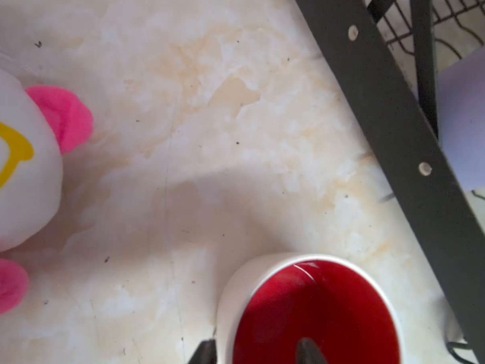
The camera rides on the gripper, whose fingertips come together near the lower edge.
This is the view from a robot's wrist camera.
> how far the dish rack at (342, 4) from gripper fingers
Approximately 198 mm.
